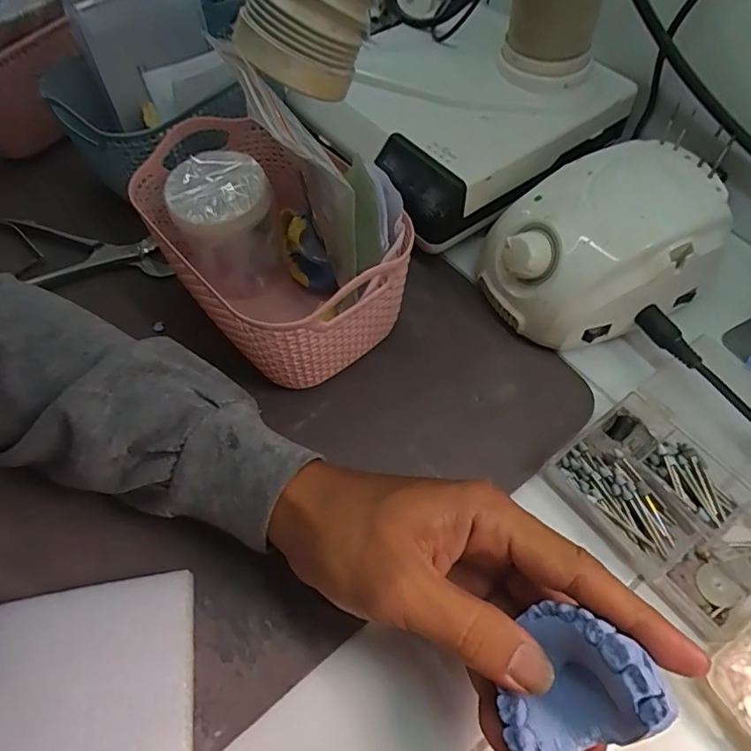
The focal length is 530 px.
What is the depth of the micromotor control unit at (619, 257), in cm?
34.9
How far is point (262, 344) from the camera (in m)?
0.292
